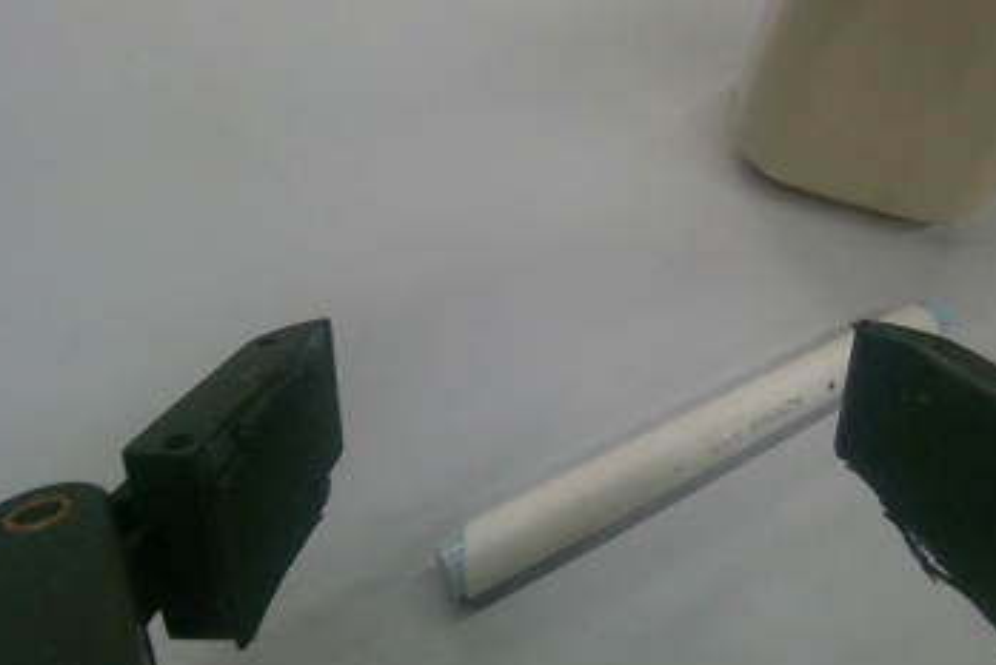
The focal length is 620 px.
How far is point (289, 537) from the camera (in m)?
0.081
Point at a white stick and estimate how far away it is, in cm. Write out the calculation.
Location: (589, 498)
Edge pixels: (639, 438), (667, 490)
Span in the image = √((667 - 639)² + (490 - 438)²) = 59 px
Actual span ≈ 1.2 cm
Depth = focal length · actual span / span in the image = 620 · 1.2 / 59 = 12.6 cm
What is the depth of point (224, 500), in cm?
6.6
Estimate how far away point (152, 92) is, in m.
0.201
